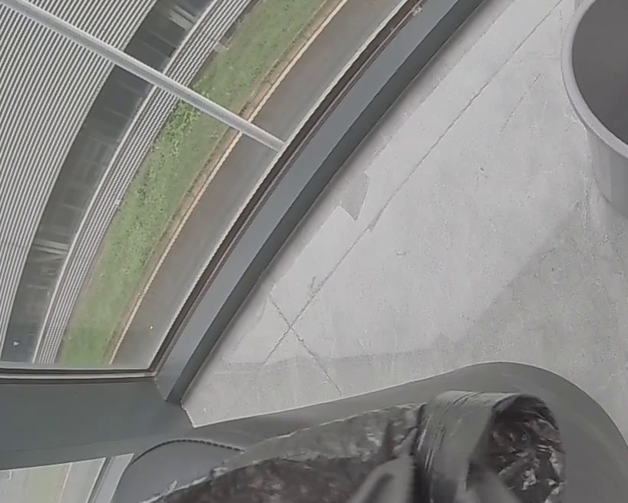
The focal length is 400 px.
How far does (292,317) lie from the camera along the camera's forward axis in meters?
0.671

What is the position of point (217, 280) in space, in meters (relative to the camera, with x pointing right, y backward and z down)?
(-0.174, -0.734, 0.051)

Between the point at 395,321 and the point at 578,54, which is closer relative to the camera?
the point at 578,54

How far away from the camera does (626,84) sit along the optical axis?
13.14 inches

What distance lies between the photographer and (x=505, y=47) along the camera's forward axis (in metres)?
0.530

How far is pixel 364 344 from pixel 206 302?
1.043 ft

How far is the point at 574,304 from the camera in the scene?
423mm

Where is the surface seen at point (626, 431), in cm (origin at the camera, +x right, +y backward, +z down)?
(36.5, -35.6, 22.5)

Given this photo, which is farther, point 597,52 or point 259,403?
point 259,403

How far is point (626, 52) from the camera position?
0.960 feet

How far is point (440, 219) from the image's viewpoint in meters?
0.548

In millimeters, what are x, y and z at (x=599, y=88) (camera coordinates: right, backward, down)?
(281, -318, -173)

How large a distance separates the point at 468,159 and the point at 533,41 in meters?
0.223

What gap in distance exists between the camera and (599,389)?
0.387 m

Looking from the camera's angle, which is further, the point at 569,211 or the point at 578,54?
the point at 569,211

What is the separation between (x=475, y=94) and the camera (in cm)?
54.8

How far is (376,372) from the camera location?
56.2 centimetres

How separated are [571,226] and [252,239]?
19.92 inches

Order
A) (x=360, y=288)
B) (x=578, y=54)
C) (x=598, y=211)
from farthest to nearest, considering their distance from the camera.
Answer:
(x=360, y=288) → (x=598, y=211) → (x=578, y=54)

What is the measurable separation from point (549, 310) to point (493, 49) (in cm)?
41.4

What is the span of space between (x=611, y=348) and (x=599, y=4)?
390mm

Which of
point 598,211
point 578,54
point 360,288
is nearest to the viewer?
point 578,54

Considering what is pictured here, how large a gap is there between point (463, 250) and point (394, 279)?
11.0 cm
